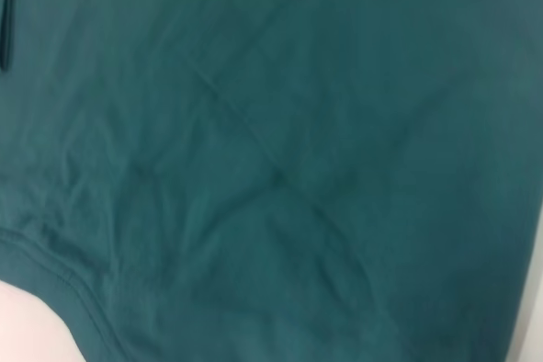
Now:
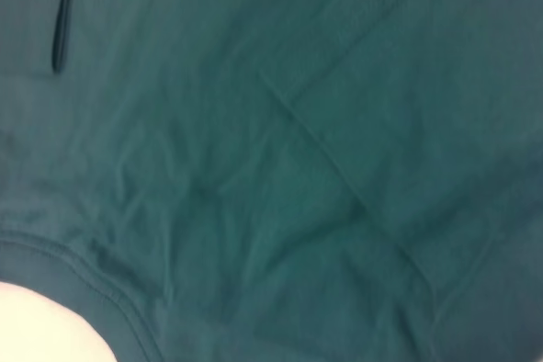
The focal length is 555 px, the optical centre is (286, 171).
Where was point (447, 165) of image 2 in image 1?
[351, 129]
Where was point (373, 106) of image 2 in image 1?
[286, 80]
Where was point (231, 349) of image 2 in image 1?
[173, 313]
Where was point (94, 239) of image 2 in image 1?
[44, 223]
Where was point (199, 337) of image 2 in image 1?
[144, 305]
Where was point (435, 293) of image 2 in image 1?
[346, 245]
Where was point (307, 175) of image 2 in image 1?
[232, 148]
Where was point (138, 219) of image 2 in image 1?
[83, 201]
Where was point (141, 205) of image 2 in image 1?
[86, 188]
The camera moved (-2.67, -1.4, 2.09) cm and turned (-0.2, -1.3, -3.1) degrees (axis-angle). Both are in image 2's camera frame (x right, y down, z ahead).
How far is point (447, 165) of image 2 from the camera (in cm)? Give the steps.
Same point in image 1: (351, 129)
Lens distortion: small
With the camera's turn undone = (351, 129) rotated by (0.2, 1.3, 3.1) degrees = (366, 131)
Shift in x = 366 - 447 = -81 px
Pixels from centre = 366 - 286 = 80 px
Depth = (focal length * move right - pixels from centre * move ahead) / shift = (555 * (-2.67) - 80 * 2.09) / (-81) = (-1481.85 - 167.2) / (-81) = -1649.05 / (-81) = 20.4 cm
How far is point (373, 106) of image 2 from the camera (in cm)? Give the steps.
Same point in image 1: (286, 80)
Lens distortion: small
With the camera's turn undone = (286, 80) rotated by (0.2, 1.3, 3.1) degrees = (304, 78)
Shift in x = 304 - 373 = -69 px
Pixels from centre = 304 - 286 = 18 px
Depth = (focal length * move right - pixels from centre * move ahead) / shift = (555 * (-2.67) - 18 * 2.09) / (-69) = (-1481.85 - 37.62) / (-69) = -1519.47 / (-69) = 22.0 cm
